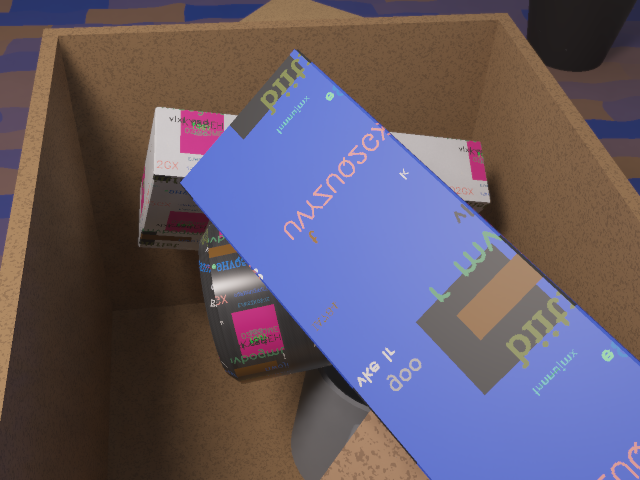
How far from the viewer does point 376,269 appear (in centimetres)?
25.7

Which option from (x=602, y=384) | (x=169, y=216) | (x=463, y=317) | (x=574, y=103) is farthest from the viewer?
(x=574, y=103)

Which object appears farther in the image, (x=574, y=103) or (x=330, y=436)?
(x=574, y=103)

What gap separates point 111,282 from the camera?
53.6cm

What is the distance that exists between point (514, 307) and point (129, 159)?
11.78 inches

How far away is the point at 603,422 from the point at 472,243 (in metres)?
0.07

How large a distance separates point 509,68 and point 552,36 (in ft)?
1.39

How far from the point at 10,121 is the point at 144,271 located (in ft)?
0.93

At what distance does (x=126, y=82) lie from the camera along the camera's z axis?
433mm

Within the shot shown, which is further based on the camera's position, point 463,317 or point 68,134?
point 68,134

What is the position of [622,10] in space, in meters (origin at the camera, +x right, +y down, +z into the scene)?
(0.307, -0.233, 0.787)

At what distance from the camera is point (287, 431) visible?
0.49 meters

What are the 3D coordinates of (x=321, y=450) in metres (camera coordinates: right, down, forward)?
(0.001, 0.115, 0.425)

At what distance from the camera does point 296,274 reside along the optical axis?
27.0 centimetres

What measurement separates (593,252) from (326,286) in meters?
0.16

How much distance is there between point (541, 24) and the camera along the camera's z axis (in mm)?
820

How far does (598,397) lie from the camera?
0.722 feet

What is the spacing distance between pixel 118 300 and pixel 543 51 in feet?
1.77

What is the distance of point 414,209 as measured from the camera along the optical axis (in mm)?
256

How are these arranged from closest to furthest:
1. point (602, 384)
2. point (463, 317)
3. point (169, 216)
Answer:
point (602, 384) < point (463, 317) < point (169, 216)

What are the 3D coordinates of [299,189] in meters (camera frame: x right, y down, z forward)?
(-0.007, -0.018, 0.277)

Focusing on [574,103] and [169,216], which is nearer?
[169,216]

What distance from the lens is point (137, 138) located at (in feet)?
1.51
